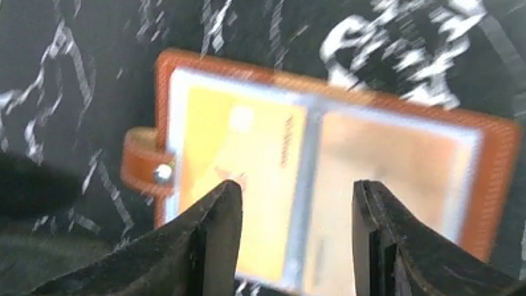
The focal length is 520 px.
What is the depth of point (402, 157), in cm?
20.6
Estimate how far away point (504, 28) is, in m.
0.192
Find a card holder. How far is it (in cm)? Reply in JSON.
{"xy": [294, 138], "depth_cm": 21.9}
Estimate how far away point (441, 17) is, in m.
0.198
